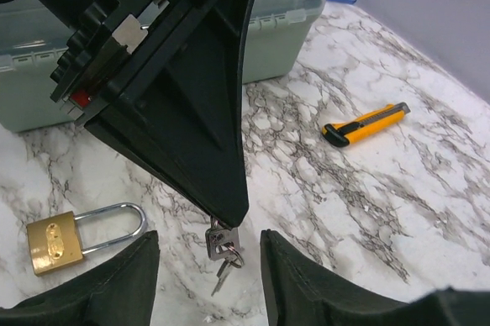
the storage box at (x=288, y=26) left/right of gripper: right
measured fingertip distance to the key at (x=223, y=242) (millimeters): 16
left or right from the jaws to the utility knife at (x=365, y=124): right
gripper advance needed to reach the storage box at (x=288, y=26) (millimeters): 327
the padlock at (x=55, y=242) left-right relation to gripper: left
